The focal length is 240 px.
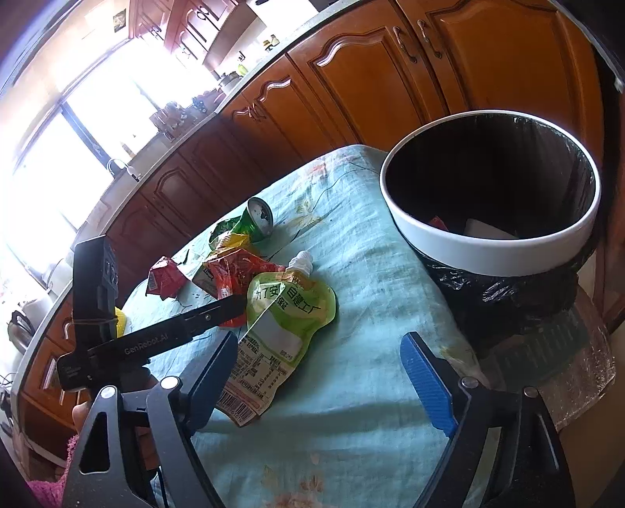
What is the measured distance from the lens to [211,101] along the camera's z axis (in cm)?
144.9

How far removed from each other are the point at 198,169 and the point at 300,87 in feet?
2.956

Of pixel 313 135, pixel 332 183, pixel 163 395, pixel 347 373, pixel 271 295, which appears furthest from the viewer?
pixel 313 135

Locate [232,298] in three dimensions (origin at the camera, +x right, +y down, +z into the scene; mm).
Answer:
(-70, 25, 188)

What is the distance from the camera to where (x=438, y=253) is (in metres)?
0.137

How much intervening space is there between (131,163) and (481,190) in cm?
206.6

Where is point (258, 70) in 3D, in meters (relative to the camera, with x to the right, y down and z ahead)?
(-0.239, -0.803, 0.716)

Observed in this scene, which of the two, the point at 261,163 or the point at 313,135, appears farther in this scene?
the point at 261,163

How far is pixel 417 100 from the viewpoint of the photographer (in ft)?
1.639

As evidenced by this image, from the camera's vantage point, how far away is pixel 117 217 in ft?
3.482

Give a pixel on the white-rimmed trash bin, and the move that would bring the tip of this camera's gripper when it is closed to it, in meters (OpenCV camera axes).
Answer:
[492, 257], offset (0.094, -0.042, -0.023)

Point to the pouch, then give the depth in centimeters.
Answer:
(284, 317), 15.8 centimeters

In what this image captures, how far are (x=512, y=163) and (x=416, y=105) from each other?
0.478 m

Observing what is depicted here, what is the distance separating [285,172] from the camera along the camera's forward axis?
1.362 m

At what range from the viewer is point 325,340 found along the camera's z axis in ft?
0.500

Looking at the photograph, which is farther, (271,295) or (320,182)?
(320,182)

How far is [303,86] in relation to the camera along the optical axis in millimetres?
695

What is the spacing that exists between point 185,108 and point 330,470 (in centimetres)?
207.3

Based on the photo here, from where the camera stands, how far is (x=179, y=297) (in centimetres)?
34.5
